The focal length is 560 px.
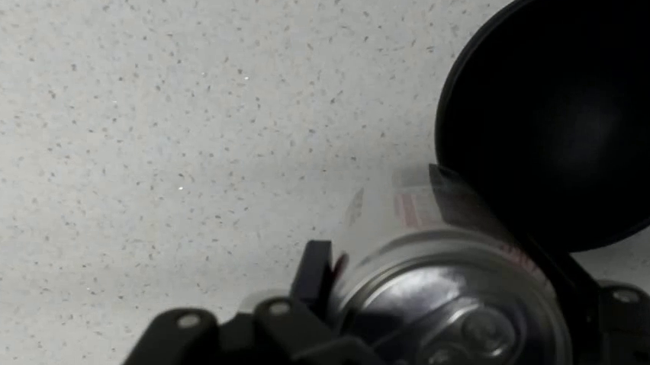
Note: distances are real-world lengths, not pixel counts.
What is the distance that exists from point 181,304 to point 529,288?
10.42 inches

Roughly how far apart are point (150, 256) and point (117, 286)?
3.2cm

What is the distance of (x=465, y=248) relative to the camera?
0.135 metres

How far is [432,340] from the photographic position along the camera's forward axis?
0.441ft

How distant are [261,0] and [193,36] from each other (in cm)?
4.0

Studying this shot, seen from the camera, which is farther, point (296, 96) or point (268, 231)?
point (268, 231)

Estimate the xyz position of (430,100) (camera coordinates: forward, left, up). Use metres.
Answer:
(0.301, -0.057, 0.044)

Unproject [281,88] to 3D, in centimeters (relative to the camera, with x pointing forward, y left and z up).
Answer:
(30.1, 2.3, 5.0)

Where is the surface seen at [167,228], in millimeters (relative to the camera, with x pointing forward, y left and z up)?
(331, 94, -28)

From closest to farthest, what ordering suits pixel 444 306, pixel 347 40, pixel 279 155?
pixel 444 306, pixel 347 40, pixel 279 155

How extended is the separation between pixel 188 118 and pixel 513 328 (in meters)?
0.223

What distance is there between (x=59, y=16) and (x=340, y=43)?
145 mm

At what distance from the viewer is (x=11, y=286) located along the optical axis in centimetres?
34.8

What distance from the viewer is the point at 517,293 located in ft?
0.432

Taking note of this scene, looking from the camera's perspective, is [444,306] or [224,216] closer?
[444,306]

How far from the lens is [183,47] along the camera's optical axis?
0.294 metres

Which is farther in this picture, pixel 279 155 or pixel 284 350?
pixel 279 155

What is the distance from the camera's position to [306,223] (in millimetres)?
328

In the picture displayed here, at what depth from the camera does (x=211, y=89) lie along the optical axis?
0.989 ft

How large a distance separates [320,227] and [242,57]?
0.106 metres

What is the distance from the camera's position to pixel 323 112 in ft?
1.000

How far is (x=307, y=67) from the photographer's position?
0.971 ft

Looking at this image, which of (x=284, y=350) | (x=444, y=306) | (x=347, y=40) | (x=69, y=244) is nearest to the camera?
(x=284, y=350)
